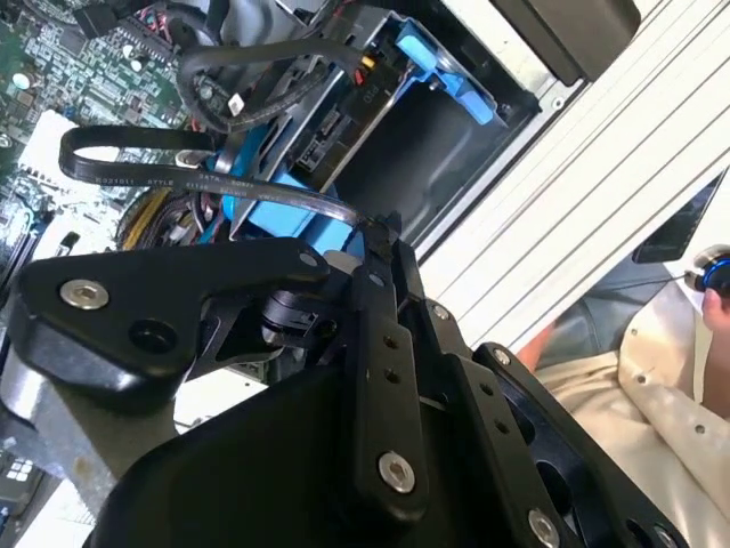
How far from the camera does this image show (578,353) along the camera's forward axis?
0.728 meters

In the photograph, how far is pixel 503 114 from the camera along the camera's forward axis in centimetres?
18.9

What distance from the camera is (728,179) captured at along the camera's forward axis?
556 mm

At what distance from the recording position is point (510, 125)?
18.8 centimetres

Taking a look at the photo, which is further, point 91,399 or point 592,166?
point 592,166

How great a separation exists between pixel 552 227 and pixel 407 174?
0.226 metres

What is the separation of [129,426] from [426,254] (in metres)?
0.153

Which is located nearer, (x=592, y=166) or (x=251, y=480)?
(x=251, y=480)

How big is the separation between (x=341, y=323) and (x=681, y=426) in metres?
0.709

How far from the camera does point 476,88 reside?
0.589 ft

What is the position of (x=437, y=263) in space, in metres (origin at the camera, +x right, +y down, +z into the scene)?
(0.067, -0.009, 0.412)

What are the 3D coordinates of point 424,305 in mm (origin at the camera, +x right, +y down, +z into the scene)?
(17, 9, 123)

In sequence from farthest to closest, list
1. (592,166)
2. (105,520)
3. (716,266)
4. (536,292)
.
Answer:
(716,266), (536,292), (592,166), (105,520)

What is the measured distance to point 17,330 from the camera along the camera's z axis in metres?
0.063

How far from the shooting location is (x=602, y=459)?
0.091 metres

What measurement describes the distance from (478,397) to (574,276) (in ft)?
1.349

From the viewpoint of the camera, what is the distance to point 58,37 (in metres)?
0.255
